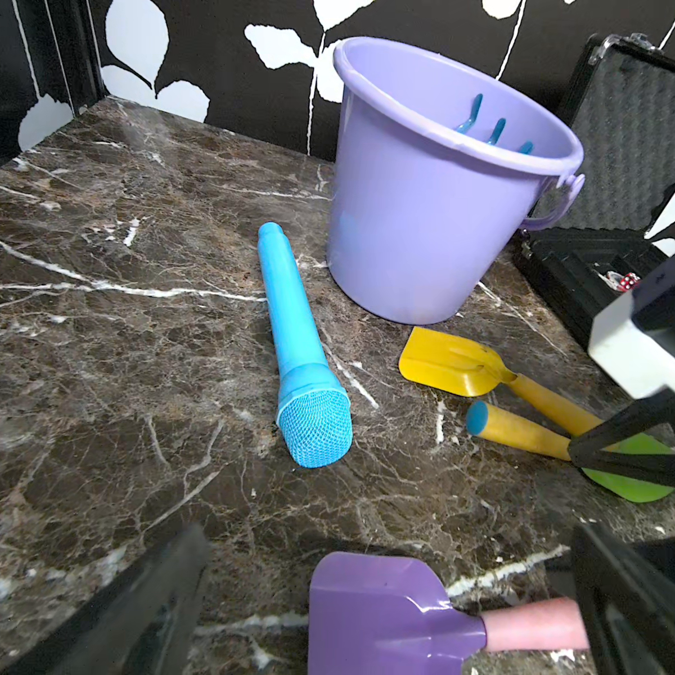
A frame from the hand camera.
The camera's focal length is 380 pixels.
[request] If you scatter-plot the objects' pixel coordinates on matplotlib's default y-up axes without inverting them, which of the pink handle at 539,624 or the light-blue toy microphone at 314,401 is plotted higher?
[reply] The pink handle
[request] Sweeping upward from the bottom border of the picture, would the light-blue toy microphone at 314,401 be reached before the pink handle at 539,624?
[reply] No
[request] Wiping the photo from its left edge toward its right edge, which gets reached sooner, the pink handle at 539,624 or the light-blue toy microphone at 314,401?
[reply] The light-blue toy microphone
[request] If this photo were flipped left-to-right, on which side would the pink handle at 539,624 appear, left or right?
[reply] Left
